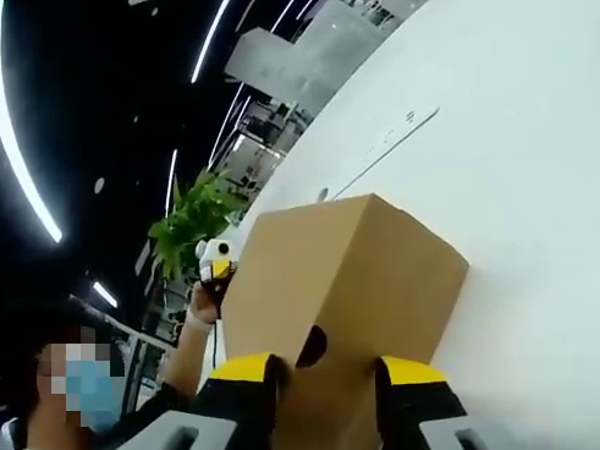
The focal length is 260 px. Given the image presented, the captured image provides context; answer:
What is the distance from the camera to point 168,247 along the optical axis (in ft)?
2.25

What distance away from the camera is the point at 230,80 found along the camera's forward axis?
4.42 metres

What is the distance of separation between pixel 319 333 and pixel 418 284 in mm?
57

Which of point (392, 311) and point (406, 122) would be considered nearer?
point (392, 311)

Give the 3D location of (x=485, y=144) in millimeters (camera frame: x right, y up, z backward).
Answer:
(155, 71, -168)

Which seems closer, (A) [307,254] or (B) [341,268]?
(B) [341,268]

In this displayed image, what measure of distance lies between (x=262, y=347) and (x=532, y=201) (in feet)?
0.64

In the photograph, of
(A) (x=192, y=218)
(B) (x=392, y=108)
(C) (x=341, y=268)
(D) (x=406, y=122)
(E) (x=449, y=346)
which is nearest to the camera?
(C) (x=341, y=268)

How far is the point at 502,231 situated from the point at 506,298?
1.81 inches

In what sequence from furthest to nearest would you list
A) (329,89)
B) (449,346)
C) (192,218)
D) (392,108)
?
(329,89)
(192,218)
(392,108)
(449,346)

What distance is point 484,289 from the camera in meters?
0.13

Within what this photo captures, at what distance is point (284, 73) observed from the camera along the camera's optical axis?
4.12 meters

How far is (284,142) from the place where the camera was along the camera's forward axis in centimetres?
475.8

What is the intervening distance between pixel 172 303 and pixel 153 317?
1.473ft

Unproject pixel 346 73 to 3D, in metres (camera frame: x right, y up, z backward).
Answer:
(0.165, 0.570, -0.833)

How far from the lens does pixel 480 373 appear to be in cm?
10.0

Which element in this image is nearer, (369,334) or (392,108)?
(369,334)

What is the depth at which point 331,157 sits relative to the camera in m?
0.53

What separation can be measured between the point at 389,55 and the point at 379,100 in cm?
21.8

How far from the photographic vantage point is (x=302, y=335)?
0.10 meters

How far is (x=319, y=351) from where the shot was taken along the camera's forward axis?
3.95 inches

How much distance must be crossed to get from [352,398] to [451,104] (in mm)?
294

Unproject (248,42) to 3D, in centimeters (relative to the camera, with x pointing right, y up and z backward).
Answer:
(-100.8, 345.8, -387.5)
